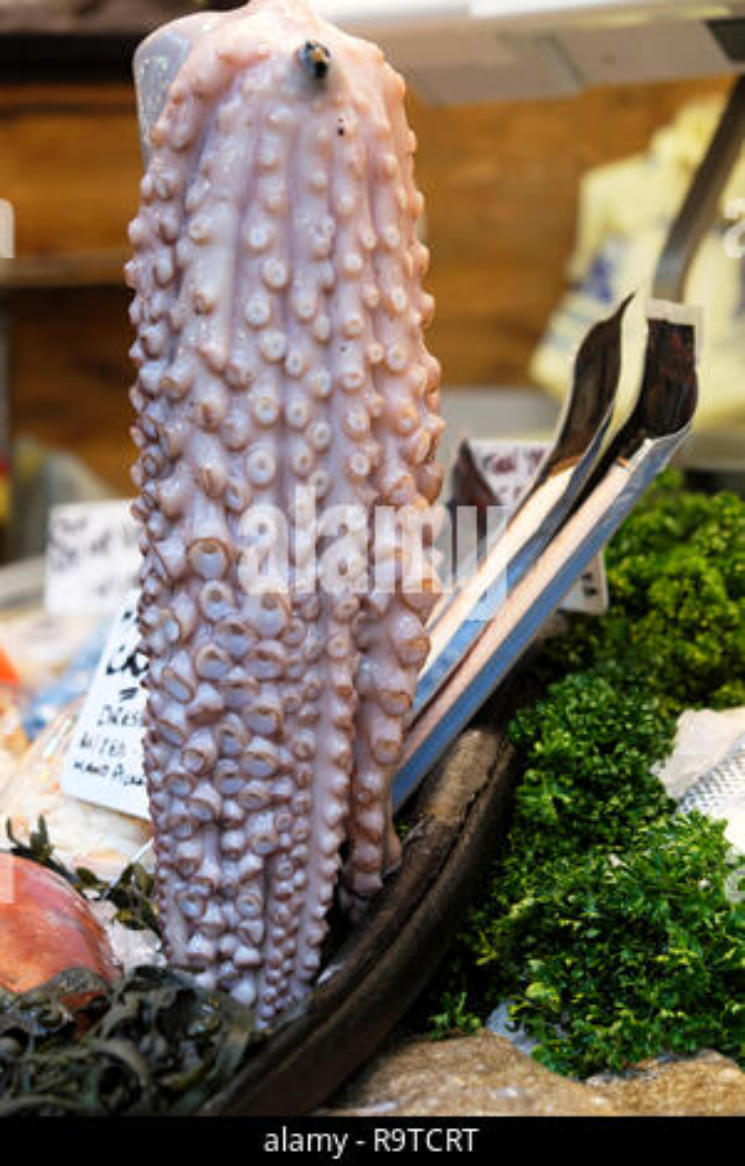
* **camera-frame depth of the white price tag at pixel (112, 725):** 1.176m.
